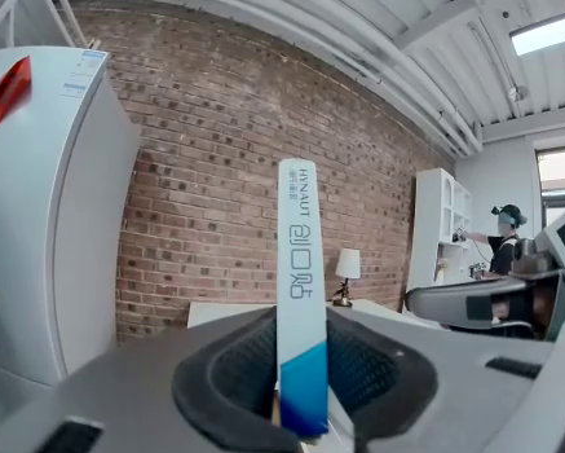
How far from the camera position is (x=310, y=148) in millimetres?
1115

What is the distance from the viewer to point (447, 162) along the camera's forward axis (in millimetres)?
1898

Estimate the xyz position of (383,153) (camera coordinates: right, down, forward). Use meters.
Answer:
(0.802, -0.587, 1.379)

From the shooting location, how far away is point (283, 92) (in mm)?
1028

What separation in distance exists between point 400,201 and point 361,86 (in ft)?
3.33

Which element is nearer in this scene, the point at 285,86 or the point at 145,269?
the point at 145,269

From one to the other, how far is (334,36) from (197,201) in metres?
1.21

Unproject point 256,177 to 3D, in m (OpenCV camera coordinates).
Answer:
(-0.136, -0.250, 0.992)

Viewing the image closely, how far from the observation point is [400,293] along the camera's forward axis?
1.55 metres

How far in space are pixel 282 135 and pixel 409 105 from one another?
1.14 meters

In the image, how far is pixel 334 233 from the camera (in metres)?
1.20

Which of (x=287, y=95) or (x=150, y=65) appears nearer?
(x=150, y=65)

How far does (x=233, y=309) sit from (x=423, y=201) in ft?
5.21

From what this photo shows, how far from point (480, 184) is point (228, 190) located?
8.338 ft

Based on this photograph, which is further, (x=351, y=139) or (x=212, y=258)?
(x=351, y=139)

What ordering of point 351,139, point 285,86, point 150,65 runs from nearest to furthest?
point 150,65
point 285,86
point 351,139

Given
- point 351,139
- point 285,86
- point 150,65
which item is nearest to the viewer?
point 150,65

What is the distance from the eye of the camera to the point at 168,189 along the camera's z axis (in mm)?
824

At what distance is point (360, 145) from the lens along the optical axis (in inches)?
50.06

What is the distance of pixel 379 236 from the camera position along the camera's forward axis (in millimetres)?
1384

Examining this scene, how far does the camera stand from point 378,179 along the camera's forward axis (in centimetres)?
135.7

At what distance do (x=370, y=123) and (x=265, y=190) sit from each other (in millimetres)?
1026

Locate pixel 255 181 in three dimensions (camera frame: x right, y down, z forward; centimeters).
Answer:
(-14.2, -23.0, 99.2)
